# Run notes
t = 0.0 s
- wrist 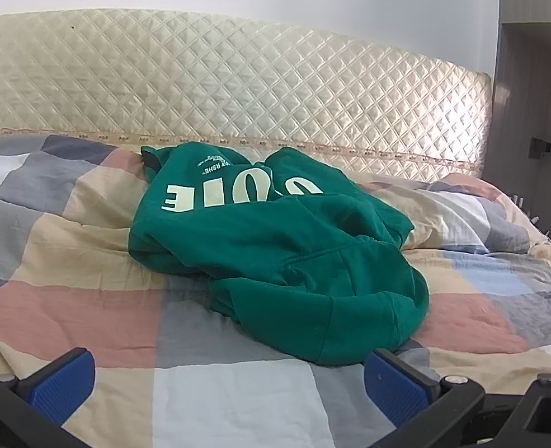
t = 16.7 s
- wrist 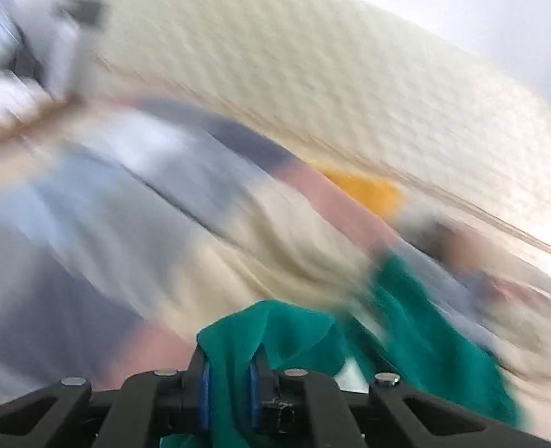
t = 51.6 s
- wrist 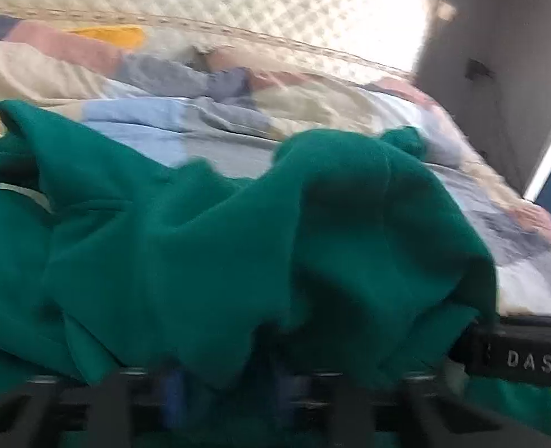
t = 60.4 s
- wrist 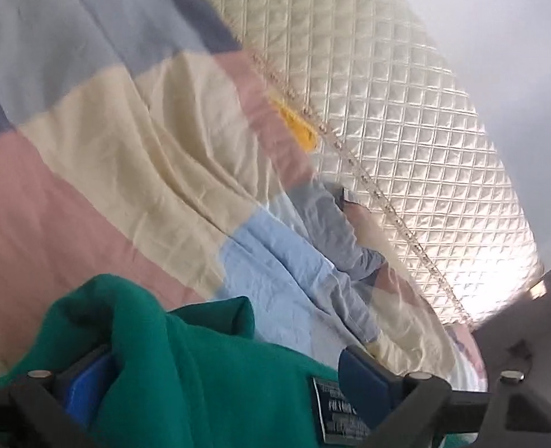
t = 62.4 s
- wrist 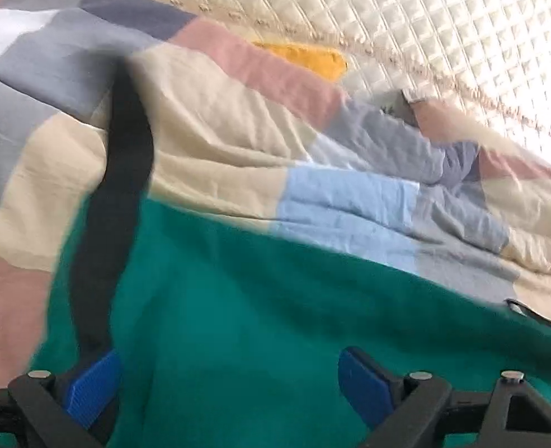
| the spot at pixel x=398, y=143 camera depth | 19.9 inches. |
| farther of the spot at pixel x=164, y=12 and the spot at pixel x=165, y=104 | The spot at pixel x=164, y=12. |
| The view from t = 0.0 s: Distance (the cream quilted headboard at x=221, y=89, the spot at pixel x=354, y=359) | 37.8 inches. |
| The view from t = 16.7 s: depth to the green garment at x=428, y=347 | 20.3 inches. |
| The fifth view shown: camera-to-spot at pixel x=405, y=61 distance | 32.5 inches. |
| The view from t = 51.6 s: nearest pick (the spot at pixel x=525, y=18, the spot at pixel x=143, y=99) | The spot at pixel x=143, y=99. |
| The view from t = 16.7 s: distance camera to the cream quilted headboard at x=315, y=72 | 37.9 inches. |
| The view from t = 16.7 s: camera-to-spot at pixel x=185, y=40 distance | 37.2 inches. |
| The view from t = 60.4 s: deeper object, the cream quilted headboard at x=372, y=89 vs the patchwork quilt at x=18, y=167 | The cream quilted headboard. |
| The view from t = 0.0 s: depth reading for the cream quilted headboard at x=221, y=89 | 48.7 inches. |
